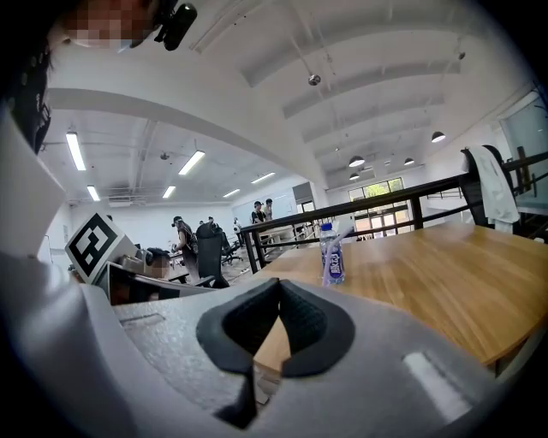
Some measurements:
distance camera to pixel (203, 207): 6.2 meters
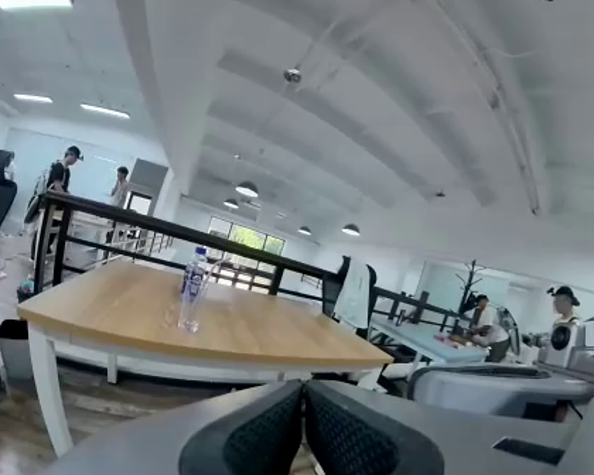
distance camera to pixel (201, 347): 0.4 meters
